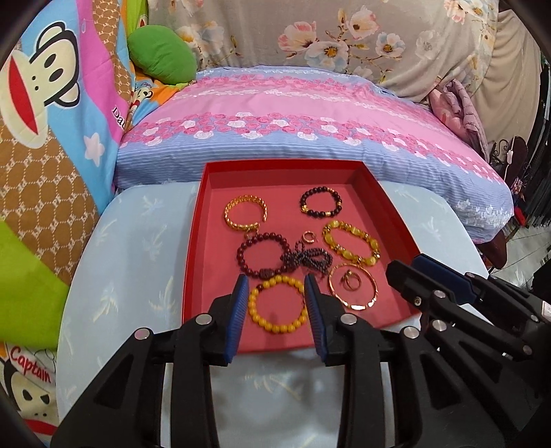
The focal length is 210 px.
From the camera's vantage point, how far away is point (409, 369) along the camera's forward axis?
0.046 metres

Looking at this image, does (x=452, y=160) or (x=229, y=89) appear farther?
(x=229, y=89)

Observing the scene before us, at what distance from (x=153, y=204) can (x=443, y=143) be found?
0.840m

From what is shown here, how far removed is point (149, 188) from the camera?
31.1 cm

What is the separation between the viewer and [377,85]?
0.869m

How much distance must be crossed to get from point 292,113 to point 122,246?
1.450ft

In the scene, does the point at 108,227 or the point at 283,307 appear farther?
the point at 108,227

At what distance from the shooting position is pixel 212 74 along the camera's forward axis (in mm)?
742

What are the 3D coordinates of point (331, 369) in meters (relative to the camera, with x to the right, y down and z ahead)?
(0.053, 0.136, 0.159)

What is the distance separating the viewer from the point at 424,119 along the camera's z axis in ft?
2.278

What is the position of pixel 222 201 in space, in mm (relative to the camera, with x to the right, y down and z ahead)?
(-75, -32, 294)

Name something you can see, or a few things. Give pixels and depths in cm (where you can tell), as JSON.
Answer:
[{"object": "dark maroon bead bracelet", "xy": [263, 254]}, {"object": "yellow bead bracelet", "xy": [277, 303]}, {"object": "pale blue cloth-covered table", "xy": [137, 275], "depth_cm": 20.9}, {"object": "shallow red cardboard tray", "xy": [391, 210], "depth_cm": 24.3}, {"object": "pink pillow", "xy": [292, 113], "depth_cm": 45.4}]

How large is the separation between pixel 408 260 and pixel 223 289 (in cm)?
21.1

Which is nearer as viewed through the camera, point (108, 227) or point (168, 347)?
point (168, 347)

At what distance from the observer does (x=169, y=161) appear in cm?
33.6

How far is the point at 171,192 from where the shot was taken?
307mm

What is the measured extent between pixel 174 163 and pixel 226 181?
123 millimetres

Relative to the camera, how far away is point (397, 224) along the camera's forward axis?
23.1 centimetres
